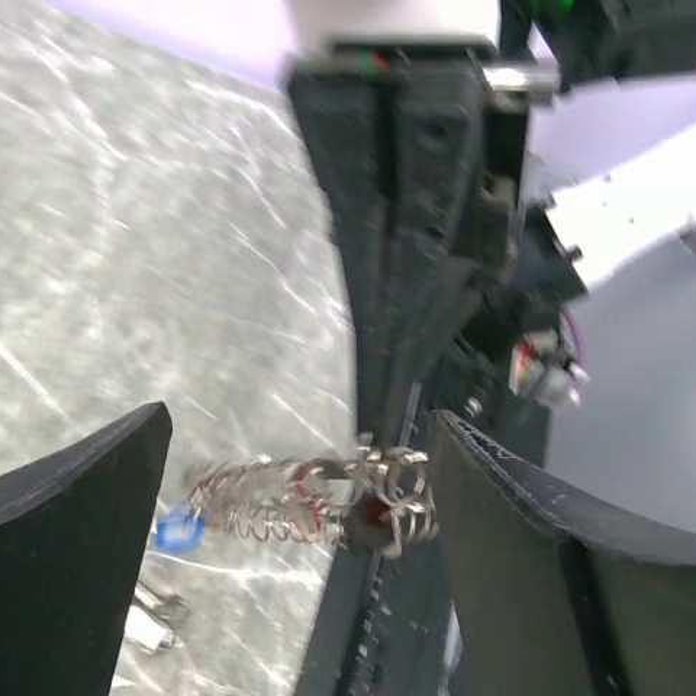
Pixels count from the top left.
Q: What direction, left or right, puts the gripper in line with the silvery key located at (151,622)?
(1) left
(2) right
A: (1)
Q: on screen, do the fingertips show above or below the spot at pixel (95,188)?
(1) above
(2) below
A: (2)
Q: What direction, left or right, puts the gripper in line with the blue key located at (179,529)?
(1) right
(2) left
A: (2)
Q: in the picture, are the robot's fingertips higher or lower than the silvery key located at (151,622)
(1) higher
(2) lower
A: (1)
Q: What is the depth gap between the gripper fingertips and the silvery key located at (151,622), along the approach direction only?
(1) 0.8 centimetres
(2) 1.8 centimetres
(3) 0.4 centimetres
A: (2)
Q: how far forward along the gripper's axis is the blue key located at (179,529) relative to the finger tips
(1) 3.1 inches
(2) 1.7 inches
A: (1)
